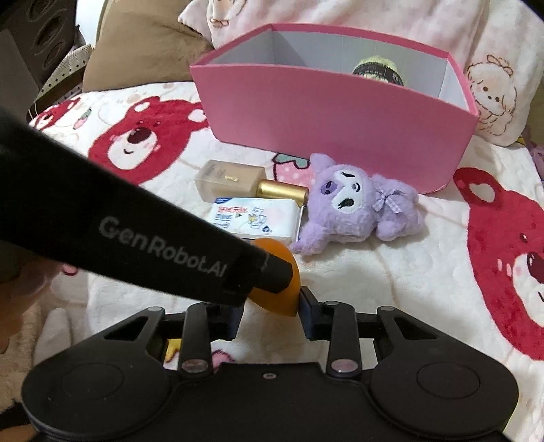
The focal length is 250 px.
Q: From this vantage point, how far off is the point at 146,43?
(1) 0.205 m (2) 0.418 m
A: (2) 0.418 m
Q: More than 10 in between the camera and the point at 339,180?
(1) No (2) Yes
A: (1) No
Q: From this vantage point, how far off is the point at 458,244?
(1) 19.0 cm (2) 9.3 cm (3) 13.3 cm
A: (1) 19.0 cm
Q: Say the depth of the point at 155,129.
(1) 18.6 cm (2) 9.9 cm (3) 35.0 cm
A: (3) 35.0 cm
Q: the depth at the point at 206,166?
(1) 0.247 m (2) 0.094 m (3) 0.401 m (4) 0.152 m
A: (1) 0.247 m
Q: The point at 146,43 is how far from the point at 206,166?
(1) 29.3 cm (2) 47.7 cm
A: (2) 47.7 cm
